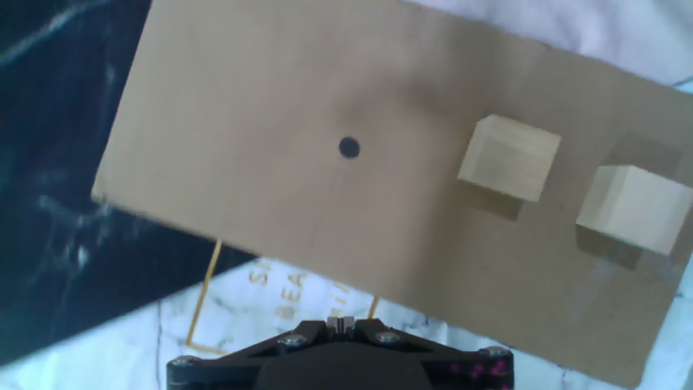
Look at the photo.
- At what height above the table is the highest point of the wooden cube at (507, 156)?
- 0.066 m
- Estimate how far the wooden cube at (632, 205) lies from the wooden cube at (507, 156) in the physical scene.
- 0.113 m
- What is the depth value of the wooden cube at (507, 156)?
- 0.421 m
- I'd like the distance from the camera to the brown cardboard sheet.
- 0.484 m
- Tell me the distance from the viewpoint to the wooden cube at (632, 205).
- 0.418 m
